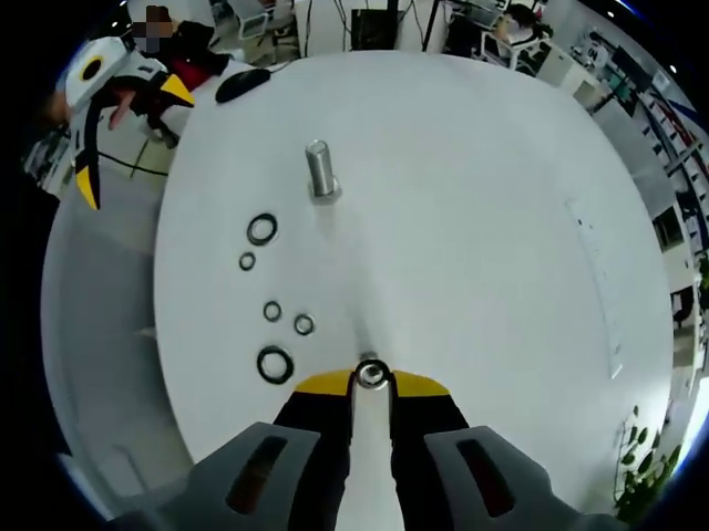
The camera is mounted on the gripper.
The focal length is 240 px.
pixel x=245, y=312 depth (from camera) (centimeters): 19
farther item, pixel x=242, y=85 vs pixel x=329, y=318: pixel x=242, y=85
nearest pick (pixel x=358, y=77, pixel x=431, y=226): pixel x=431, y=226
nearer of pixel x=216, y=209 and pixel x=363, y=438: pixel x=363, y=438
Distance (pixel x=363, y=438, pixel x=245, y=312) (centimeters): 15
